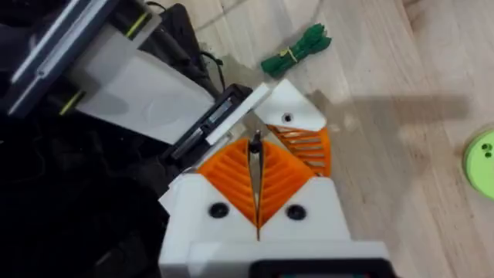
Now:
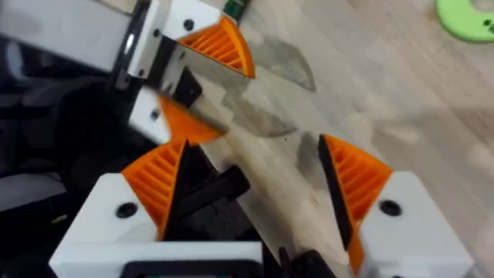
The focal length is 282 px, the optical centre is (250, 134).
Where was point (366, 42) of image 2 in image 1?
[395, 149]
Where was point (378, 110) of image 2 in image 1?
[381, 208]
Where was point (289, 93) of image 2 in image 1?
hidden
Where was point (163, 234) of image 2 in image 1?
on the gripper
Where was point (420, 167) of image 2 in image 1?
[394, 264]
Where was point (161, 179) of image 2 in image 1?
on the gripper
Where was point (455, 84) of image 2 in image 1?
[449, 216]
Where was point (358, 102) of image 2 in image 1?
[367, 194]
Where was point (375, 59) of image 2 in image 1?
[397, 166]
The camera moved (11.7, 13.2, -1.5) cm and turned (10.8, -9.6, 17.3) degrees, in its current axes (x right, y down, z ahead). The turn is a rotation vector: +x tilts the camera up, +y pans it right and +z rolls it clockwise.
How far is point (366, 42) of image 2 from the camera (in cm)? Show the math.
In image 1: (395, 149)
Lens distortion: small
Without the rotation = (395, 149) rotated by (-10.8, 9.6, -17.3) degrees = (469, 150)
Parallax in y = 150 - 42 = 108 px
Pixels from centre = 150 - 134 = 16 px
Depth = (focal length * move down - pixels from centre * move ahead) / parallax = (282 * 13.2 - 16 * (-1.5)) / 108 = (3722.4 - (-24)) / 108 = 3746.4 / 108 = 34.7 cm
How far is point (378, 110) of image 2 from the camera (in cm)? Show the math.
In image 1: (381, 208)
Lens distortion: small
Without the rotation = (381, 208) rotated by (-10.8, 9.6, -17.3) degrees = (482, 220)
Parallax in y = 220 - 110 = 110 px
Pixels from centre = 220 - 134 = 86 px
Depth = (focal length * move down - pixels from centre * move ahead) / parallax = (282 * 13.2 - 86 * (-1.5)) / 110 = (3722.4 - (-129)) / 110 = 3851.4 / 110 = 35.0 cm
